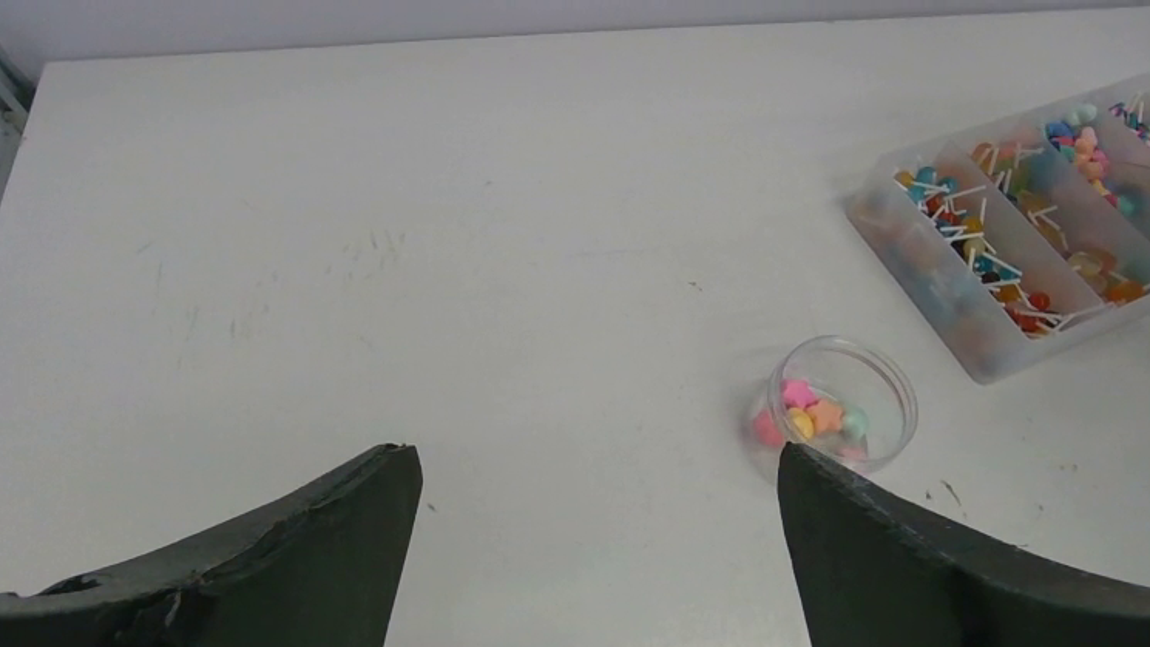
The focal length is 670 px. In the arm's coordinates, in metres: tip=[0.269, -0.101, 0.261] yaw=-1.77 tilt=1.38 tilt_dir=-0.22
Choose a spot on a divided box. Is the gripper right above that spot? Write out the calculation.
Divided box: at (982, 355)
Where the gripper would land: (561, 628)
Error right in the image ≈ 0.275 m
Error up in the image ≈ 0.171 m
Image right, in the arm's axes = (cos(yaw), sin(yaw)) = (cos(-1.77), sin(-1.77)) = (-0.198, -0.980)
Image up, in the arm's axes = (-sin(yaw), cos(yaw)) = (0.980, -0.198)
Move = error right × image right + error up × image up = 0.275 × (-0.198, -0.980) + 0.171 × (0.980, -0.198) = (0.113, -0.303) m
Target = tip + move = (0.269, -0.101) + (0.113, -0.303) = (0.382, -0.404) m
Length of the move = √(0.113² + (-0.303)²) = 0.323 m
Lined up (within 0.02 m)? 0.323 ≥ 0.02, so no
